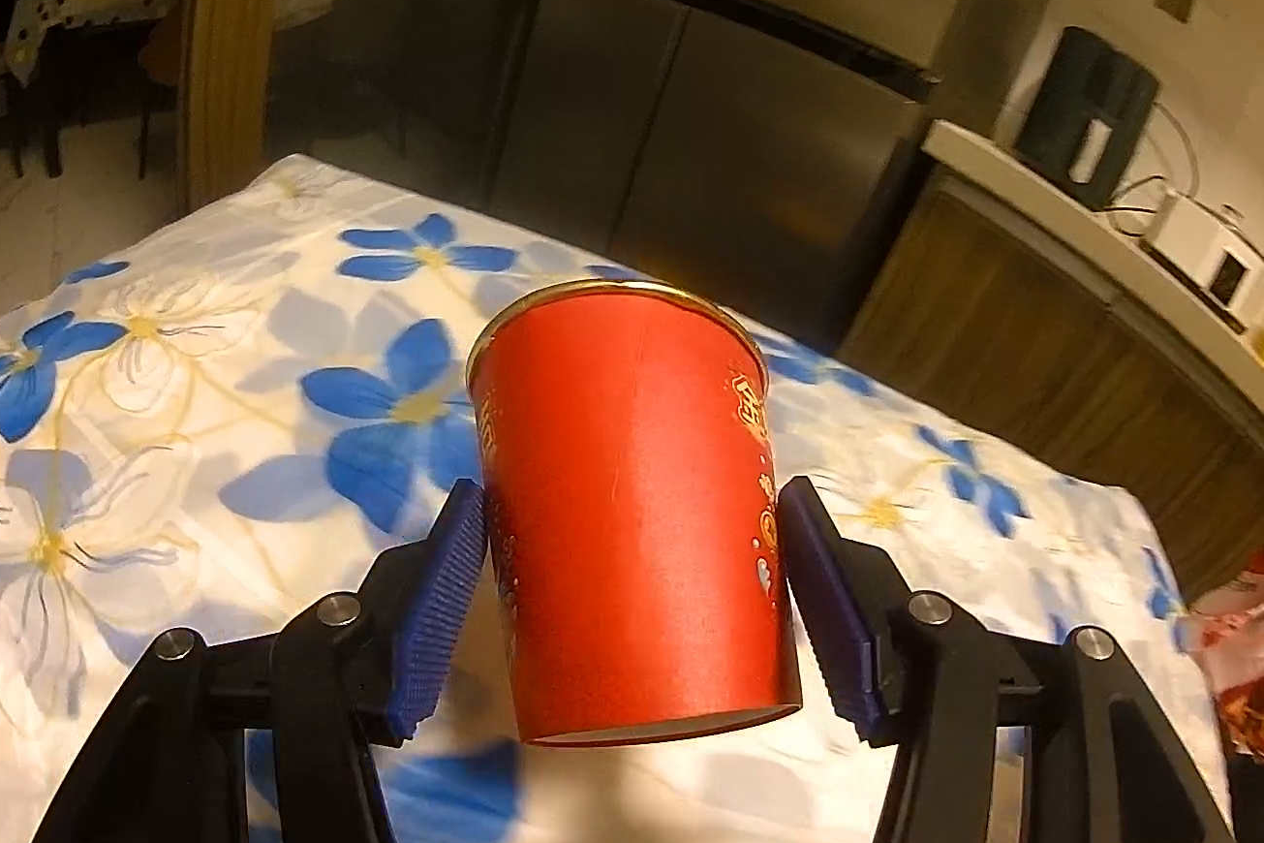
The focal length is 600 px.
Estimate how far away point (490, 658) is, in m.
0.157
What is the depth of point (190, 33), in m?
0.606
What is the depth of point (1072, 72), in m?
0.753
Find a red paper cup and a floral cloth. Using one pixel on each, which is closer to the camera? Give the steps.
Red paper cup: at (617, 398), depth ≈ 10.5 cm
Floral cloth: at (230, 411), depth ≈ 18.7 cm
Depths: 10.5 < 18.7
Answer: red paper cup
